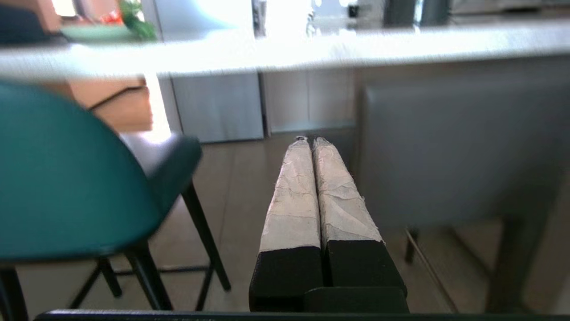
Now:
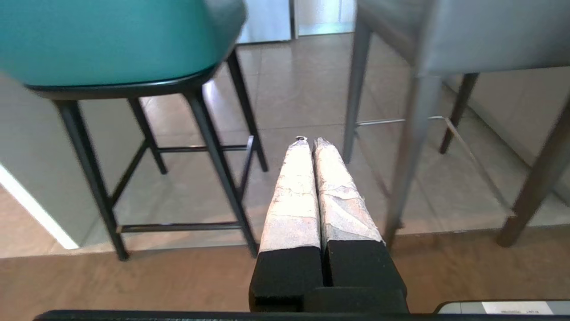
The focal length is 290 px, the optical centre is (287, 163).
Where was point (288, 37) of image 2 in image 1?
[261, 135]
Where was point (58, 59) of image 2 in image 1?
out of view
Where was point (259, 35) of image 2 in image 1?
[233, 133]
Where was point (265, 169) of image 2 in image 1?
[227, 288]
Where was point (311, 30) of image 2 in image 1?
[283, 128]
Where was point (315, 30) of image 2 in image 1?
[286, 127]
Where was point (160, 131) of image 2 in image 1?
hidden
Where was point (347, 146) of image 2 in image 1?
hidden
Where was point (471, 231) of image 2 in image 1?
out of view
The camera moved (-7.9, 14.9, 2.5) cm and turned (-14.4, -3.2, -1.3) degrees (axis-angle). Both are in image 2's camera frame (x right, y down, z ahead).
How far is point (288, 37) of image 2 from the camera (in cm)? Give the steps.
In image 1: (261, 135)
Lens distortion: small
With the camera's turn undone = (261, 135) rotated by (14.4, 3.2, 1.3) degrees = (278, 58)
Shift in y = 58 - 37 = 21 px
Pixels from centre = 58 - 163 = -105 px
Depth = (focal length * move down - pixels from centre * move ahead) / shift = (290 * 14.9 - (-105) * 2.5) / 21 = (4321 - (-262.5)) / 21 = 4583.5 / 21 = 218.3 cm
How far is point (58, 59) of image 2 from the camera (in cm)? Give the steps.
In image 1: out of view, so can't triangulate
Depth: about 43.6 cm
